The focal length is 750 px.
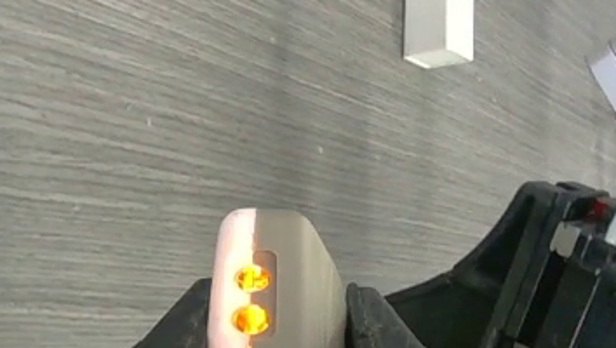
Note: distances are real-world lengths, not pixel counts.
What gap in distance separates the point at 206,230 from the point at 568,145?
371 millimetres

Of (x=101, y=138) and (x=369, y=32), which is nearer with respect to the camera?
(x=101, y=138)

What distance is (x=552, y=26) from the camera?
1.830 ft

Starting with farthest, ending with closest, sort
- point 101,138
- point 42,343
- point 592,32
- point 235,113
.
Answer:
point 592,32, point 235,113, point 101,138, point 42,343

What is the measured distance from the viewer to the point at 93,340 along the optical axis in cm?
24.3

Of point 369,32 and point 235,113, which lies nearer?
point 235,113

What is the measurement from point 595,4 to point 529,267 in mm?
460

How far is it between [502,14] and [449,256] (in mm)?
172

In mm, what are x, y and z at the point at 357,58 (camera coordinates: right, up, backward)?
(24, 55, -367)

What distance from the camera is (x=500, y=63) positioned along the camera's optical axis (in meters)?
0.487

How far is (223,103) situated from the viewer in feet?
0.972

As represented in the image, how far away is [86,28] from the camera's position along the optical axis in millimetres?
250

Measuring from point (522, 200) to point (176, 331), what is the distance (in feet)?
0.518

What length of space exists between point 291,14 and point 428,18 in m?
0.091

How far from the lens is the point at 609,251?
232 millimetres

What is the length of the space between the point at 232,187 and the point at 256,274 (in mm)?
183

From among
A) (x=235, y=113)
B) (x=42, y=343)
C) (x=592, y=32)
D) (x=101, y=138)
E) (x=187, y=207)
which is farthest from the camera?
(x=592, y=32)

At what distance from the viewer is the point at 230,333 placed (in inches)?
4.24

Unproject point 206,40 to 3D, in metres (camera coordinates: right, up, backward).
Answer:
(-0.039, 0.051, -0.291)

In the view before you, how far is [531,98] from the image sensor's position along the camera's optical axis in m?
0.522

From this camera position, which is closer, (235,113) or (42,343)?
(42,343)

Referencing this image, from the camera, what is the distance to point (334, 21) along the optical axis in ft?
1.167

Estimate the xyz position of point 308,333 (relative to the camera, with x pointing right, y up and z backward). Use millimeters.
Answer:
(0, -23, -109)
